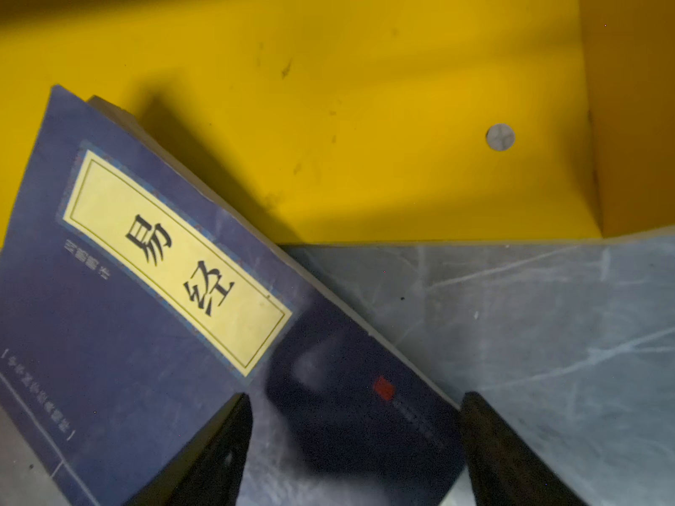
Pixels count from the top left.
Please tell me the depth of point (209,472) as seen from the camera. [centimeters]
Approximately 7.4 cm
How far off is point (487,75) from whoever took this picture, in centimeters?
Approximately 10.2 cm
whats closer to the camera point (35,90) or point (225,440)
Point (225,440)
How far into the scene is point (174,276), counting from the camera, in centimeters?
Approximately 11.2 cm
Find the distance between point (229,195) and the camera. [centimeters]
Approximately 12.5 cm
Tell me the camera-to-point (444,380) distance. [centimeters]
Approximately 10.7 cm
